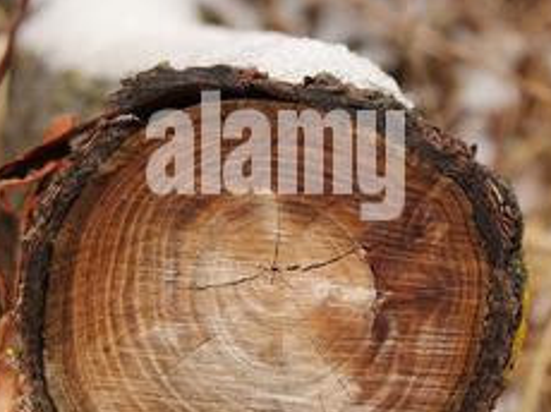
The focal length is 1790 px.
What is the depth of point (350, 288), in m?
0.627
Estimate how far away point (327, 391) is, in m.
0.631
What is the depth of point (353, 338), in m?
0.629
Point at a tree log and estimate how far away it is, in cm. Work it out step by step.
Position in the image: (259, 317)
Opposite edges: (15, 307), (518, 326)
Span in pixels = √((518 - 15)² + (326 - 307)²) = 503 px
Physical span ≈ 17.8 cm
Distance from the camera = focal length · physical span / span in pixels = 1790 · 17.8 / 503 = 63.3 cm
